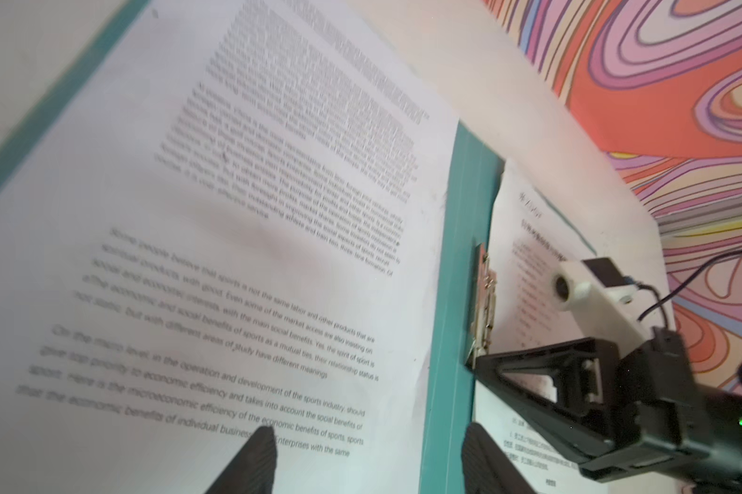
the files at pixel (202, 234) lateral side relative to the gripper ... left
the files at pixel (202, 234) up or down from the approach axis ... up
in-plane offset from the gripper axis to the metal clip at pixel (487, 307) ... 10.3 cm to the right; 5.6 cm down
